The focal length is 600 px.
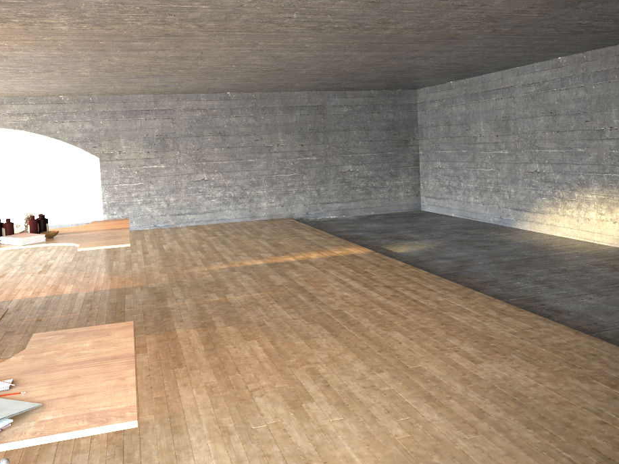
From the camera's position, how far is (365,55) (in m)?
7.24

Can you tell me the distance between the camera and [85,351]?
2.15 meters

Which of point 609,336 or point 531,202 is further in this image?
point 531,202

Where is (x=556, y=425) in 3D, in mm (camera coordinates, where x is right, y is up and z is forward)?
(1210, -942, 2998)

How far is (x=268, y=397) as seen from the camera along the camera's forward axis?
3496mm

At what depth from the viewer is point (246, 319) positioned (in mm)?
5055

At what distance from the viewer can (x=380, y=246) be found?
340 inches

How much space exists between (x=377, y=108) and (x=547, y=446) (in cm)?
1017

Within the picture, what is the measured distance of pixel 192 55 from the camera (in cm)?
671

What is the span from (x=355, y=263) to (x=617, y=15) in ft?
12.4

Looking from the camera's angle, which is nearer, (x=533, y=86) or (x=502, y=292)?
(x=502, y=292)

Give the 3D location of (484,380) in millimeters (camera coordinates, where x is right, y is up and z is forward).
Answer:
(1028, -867, 3571)

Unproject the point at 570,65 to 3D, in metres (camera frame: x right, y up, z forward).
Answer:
(3.65, 2.33, 8.16)

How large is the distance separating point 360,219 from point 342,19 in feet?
22.9

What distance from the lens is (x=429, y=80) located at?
10742 millimetres

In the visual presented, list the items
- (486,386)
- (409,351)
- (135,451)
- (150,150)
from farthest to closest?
(150,150) → (409,351) → (486,386) → (135,451)

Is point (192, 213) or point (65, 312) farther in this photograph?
point (192, 213)

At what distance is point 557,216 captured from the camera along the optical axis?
8778 millimetres

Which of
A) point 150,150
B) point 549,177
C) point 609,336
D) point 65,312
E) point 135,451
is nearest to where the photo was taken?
point 135,451

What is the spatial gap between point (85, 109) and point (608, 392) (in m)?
9.80

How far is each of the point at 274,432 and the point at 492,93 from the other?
835 cm

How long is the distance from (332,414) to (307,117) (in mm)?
9267

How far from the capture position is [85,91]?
9.96 meters
